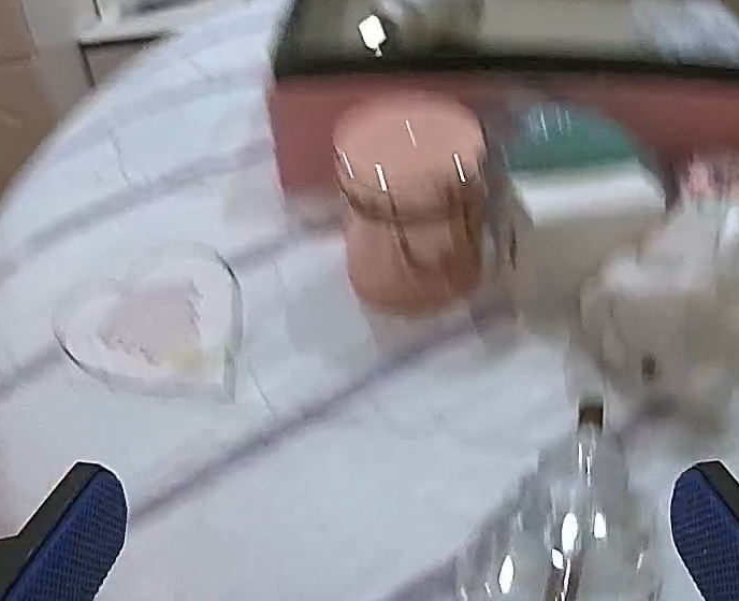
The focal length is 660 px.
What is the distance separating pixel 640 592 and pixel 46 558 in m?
0.130

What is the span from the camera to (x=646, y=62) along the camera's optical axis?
0.217 m

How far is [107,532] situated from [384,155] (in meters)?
0.128

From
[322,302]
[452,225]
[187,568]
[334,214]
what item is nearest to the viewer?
[187,568]

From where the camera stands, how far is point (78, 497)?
0.302 feet

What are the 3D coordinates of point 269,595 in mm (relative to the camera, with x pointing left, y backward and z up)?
(24, -147, -71)

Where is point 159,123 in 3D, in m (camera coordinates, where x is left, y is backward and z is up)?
(0.101, -0.297, 0.084)

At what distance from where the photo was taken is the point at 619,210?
18.9cm

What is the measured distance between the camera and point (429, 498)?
0.163 metres

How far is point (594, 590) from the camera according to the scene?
0.142m

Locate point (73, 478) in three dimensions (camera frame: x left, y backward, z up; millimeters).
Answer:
(47, -96, -29)

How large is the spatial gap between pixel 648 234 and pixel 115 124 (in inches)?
9.66

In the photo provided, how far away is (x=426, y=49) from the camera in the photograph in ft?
0.720

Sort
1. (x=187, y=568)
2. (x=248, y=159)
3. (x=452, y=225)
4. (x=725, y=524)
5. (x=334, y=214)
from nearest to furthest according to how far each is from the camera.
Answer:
(x=725, y=524)
(x=187, y=568)
(x=452, y=225)
(x=334, y=214)
(x=248, y=159)

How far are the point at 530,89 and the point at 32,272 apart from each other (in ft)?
0.645

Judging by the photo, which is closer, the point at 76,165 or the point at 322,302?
the point at 322,302

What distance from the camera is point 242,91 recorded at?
1.027 ft

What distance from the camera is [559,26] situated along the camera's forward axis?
35.3 cm

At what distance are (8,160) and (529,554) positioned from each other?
1.269 metres

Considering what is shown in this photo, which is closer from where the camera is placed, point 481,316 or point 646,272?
point 646,272

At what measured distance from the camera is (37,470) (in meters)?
0.175

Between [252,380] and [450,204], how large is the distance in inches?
3.01
